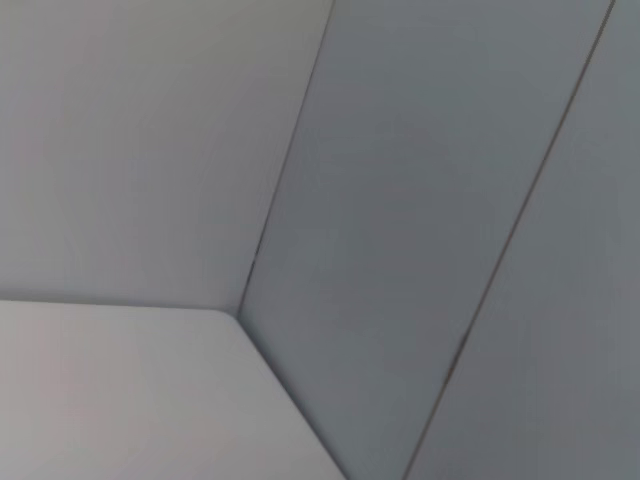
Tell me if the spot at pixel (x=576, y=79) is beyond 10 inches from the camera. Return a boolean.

True

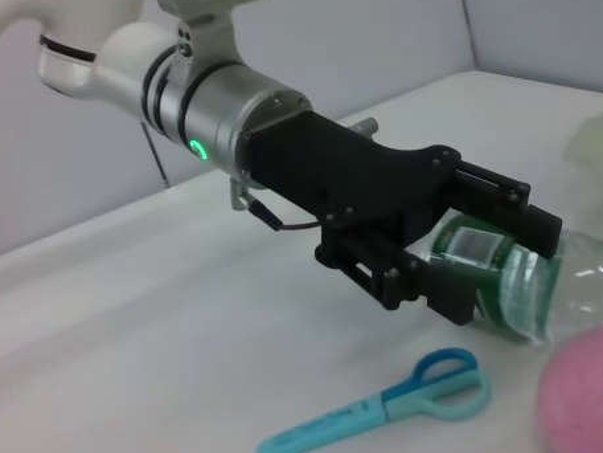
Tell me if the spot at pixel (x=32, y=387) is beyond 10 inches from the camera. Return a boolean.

True

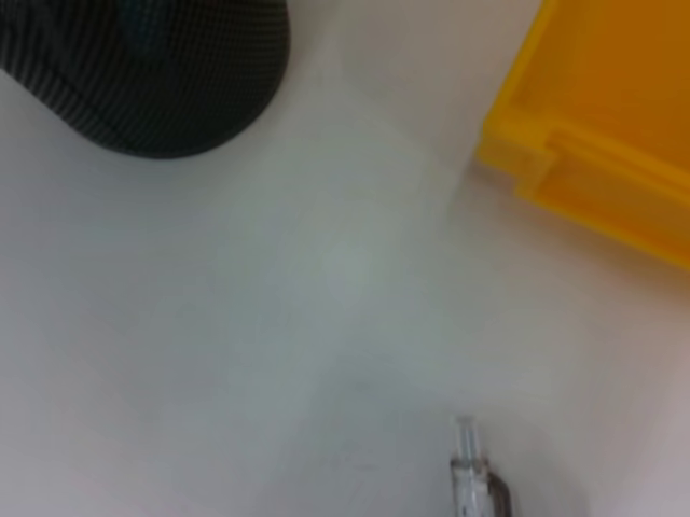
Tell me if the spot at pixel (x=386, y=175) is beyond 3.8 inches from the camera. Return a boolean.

True

